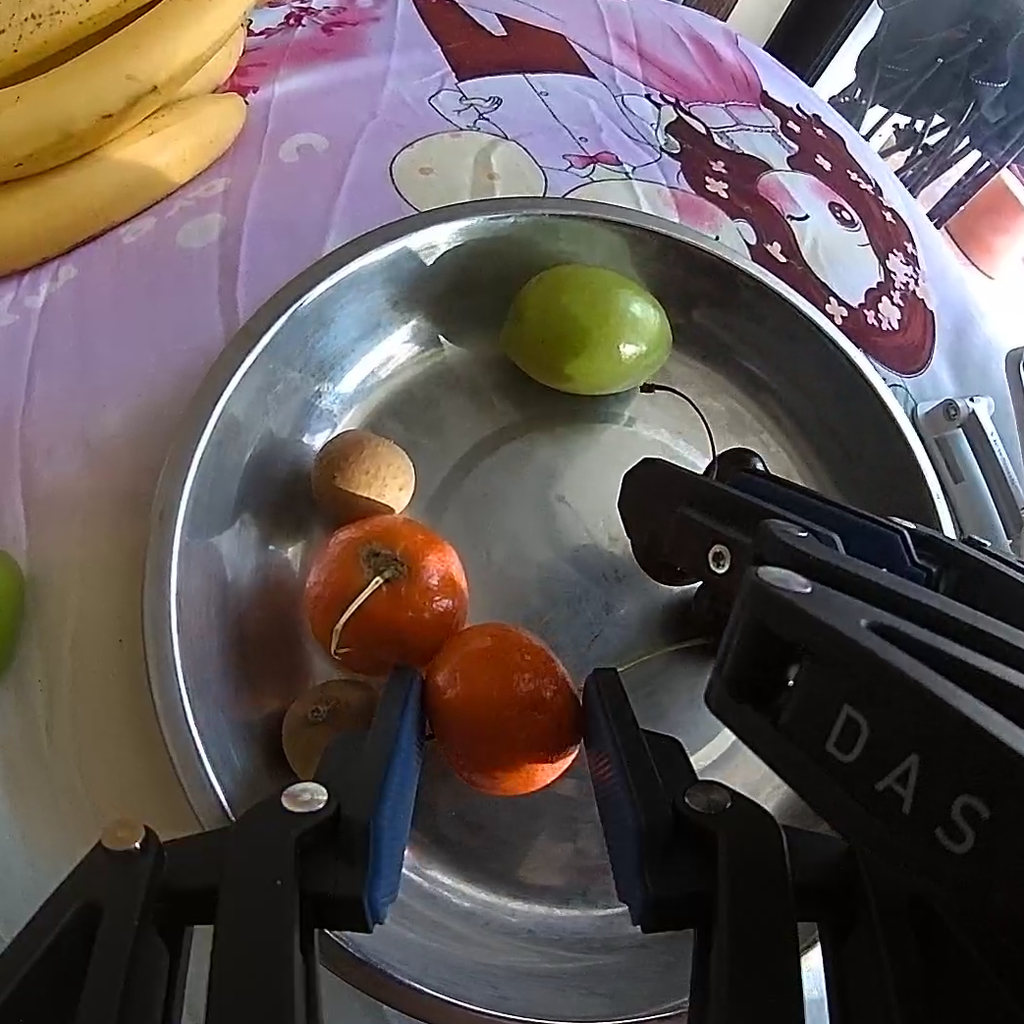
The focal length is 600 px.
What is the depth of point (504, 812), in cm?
14.1
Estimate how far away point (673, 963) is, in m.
0.121
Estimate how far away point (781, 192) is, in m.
0.237
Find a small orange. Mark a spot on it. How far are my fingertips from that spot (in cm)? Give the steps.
Where the fingertips would meet: pixel (496, 688), depth ≈ 13.1 cm
Small orange: pixel (501, 702), depth ≈ 11.0 cm
Ahead = object depth - fingertip depth = 11.0 - 13.1 = -2.1 cm
Right of the fingertips ≈ 0.1 cm
Down from the fingertips ≈ -0.3 cm
Total distance = √(ahead² + right² + down²) = √((-2.1)² + 0.1² + (-0.3)²) = 2.1 cm
